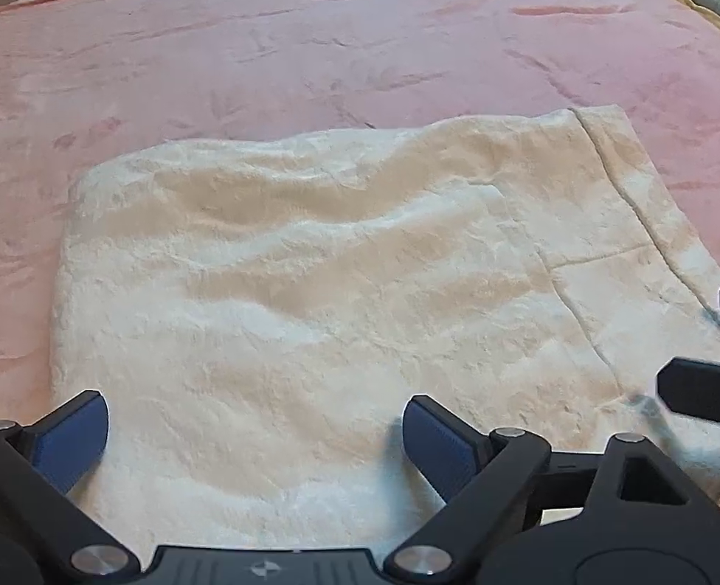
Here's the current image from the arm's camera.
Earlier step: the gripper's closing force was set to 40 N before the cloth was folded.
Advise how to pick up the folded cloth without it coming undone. Pinch all its layers together at an edge and lift slowly so the folds stay in place.
Find the distance between the surface at (4, 107) and the camera. 348mm
Which is closest to the camera between the surface at (337, 397) and the surface at (428, 555)? the surface at (428, 555)
Less than 370mm from the camera: is that where the point seen at (344, 308) is? yes
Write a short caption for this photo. Gripper over folded fabric
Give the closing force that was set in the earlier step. 40 N
Which one is closer up, the surface at (518, 510) or the pink blanket seen at (271, 57)? the surface at (518, 510)
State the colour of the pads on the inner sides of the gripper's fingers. Dark blue
